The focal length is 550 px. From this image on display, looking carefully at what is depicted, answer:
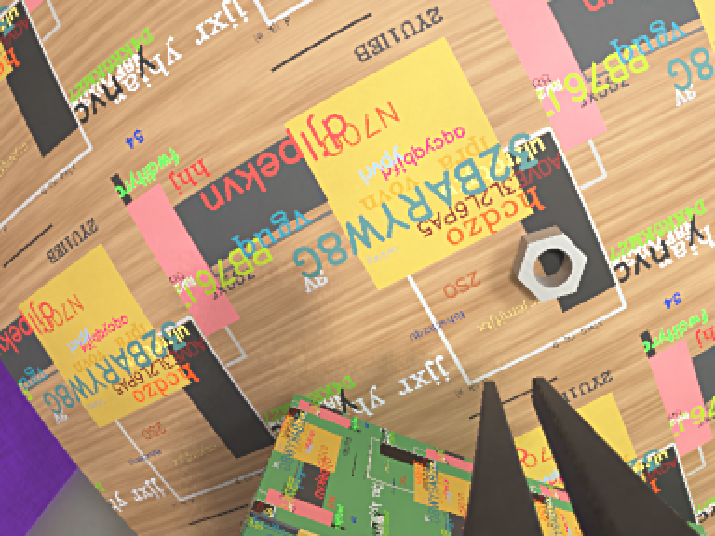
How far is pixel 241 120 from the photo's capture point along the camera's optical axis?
0.217 m

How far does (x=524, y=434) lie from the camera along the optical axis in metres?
0.249

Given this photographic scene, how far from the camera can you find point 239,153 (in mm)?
221

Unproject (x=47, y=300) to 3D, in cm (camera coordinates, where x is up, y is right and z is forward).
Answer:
(-1.7, -16.2, 25.4)

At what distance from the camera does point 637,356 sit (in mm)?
230

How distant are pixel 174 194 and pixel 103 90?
59 mm

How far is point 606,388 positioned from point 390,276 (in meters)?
0.117

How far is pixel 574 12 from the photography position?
7.43 inches

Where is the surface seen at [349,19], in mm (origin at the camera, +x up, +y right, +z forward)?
(97, -5, 200)

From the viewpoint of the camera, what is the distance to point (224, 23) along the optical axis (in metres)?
0.205

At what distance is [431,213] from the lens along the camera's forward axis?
22.0 centimetres

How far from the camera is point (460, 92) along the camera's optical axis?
20.4cm

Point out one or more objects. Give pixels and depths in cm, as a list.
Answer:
- nut (557, 280): 21.5 cm
